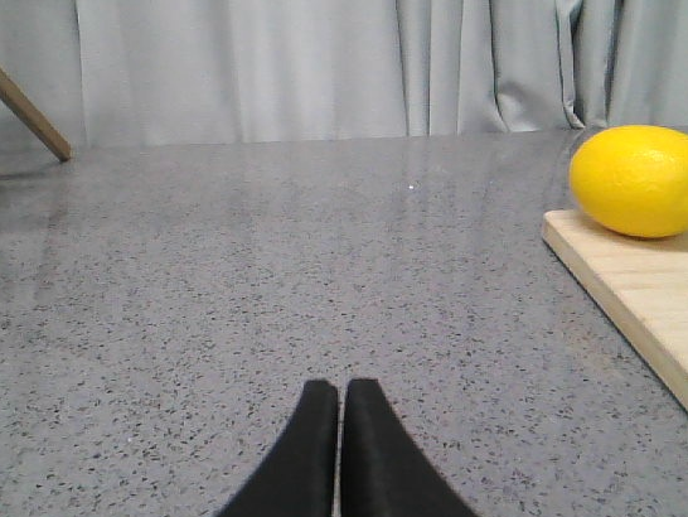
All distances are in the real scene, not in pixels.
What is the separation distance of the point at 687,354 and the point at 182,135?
603 millimetres

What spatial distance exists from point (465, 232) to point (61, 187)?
0.38 meters

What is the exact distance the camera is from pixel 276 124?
73.1 cm

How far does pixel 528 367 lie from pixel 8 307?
0.950ft

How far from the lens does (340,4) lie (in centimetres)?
68.0

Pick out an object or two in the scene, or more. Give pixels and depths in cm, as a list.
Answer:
- grey counter [253,285]: 37.7 cm

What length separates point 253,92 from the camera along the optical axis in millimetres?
716

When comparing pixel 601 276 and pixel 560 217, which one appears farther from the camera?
pixel 560 217

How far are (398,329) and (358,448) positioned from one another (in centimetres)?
23.5

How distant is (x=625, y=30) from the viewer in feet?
2.26

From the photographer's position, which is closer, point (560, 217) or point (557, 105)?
point (560, 217)

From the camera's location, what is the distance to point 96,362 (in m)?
0.30

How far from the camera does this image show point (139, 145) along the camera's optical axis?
732 mm

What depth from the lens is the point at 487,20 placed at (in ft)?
2.23

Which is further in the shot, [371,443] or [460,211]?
[460,211]

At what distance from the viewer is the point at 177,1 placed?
668mm

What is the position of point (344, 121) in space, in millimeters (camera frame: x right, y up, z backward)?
(1, 161, -730)

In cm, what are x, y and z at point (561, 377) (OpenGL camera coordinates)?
(9.7, -5.3, -28.0)
